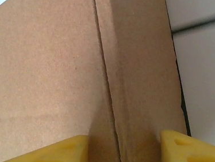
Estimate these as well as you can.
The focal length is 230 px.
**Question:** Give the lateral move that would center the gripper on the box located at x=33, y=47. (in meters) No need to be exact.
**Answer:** 0.05 meters left.

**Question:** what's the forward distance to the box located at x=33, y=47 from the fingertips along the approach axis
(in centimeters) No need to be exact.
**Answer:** 4 centimeters ahead.

